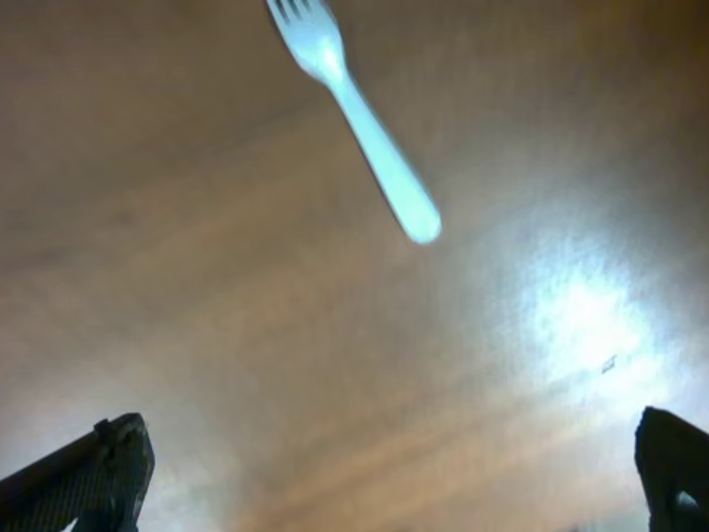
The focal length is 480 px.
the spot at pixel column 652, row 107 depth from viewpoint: 26 cm.
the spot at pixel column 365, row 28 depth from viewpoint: 24 cm.
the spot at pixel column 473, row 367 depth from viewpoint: 32 cm.
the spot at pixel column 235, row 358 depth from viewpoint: 32 cm.
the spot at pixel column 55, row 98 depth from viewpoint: 26 cm.
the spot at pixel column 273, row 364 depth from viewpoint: 32 cm.
